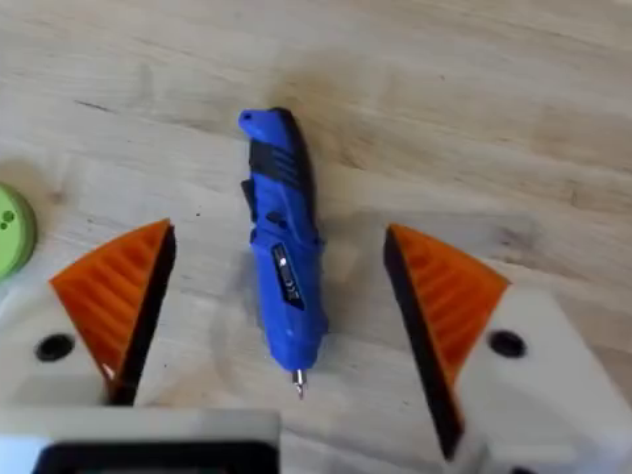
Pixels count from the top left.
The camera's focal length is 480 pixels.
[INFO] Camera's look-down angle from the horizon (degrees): 87
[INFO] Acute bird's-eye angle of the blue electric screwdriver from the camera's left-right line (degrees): 83
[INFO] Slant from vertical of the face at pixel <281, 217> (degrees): 84
